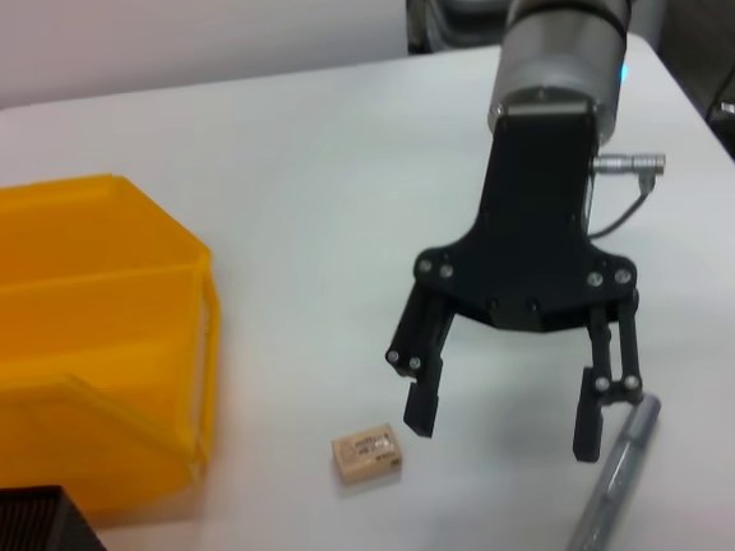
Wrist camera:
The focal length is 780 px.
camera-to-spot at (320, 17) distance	0.727 m
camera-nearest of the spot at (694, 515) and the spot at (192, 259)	the spot at (694, 515)
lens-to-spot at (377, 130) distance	0.632 m
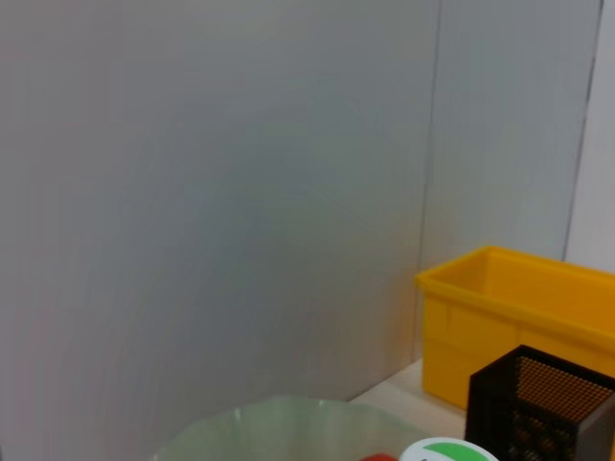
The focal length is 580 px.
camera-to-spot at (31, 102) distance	0.294 m
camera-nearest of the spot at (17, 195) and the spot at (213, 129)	the spot at (17, 195)
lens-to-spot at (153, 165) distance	0.350 m
